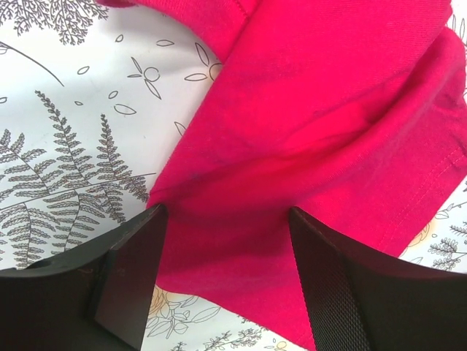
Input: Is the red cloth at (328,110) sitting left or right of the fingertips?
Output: right
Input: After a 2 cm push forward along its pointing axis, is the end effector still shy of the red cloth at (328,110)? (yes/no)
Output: yes
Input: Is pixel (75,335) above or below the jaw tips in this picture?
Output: below
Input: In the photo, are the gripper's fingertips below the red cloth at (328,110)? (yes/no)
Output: yes
